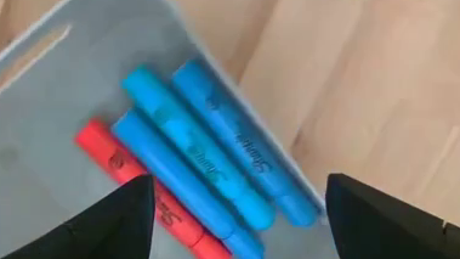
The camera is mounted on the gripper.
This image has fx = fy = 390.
Input: Is the claim 'the red marker located at (96, 140) is not on the left side of the photo' correct?
Output: no
Input: Asked to hand over the left-hand one of the two as seen in the picture, which would you give, the red marker located at (96, 140) or the blue Sharpie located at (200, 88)?
Output: the red marker
Input: To centre the blue marker located at (136, 133) in the photo, should the camera be panned right or left?
Output: left
